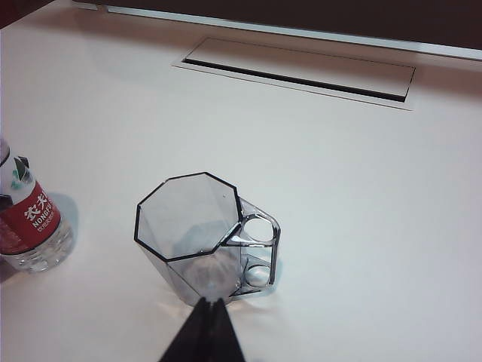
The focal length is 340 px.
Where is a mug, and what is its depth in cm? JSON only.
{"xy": [191, 234], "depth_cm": 31.6}
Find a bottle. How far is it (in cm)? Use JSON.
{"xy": [35, 234], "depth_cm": 31.8}
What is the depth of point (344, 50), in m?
0.59
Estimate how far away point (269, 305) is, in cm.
30.3
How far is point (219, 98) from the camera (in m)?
0.53
